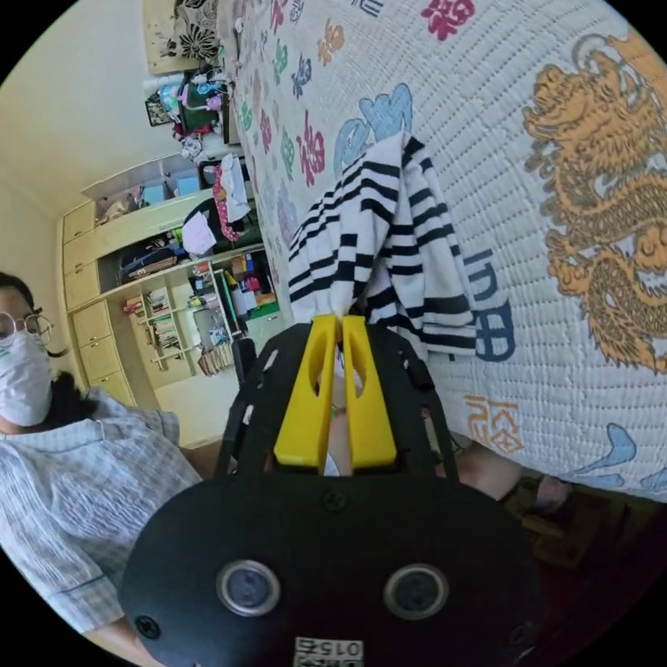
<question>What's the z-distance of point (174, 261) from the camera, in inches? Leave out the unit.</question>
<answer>65.3</answer>
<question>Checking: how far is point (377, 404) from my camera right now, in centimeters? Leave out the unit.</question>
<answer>7.4</answer>
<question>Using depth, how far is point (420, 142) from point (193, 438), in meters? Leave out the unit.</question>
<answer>2.891</answer>
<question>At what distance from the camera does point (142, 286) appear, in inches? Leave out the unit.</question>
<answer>65.8</answer>
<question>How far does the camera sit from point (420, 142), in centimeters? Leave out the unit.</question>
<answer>10.6</answer>
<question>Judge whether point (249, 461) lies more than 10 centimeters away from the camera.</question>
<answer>No.</answer>
